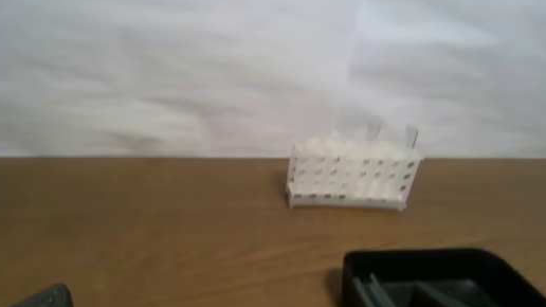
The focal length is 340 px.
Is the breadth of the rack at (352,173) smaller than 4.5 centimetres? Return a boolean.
False
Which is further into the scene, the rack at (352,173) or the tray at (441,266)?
The rack
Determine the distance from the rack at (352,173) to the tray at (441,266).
16.7 centimetres
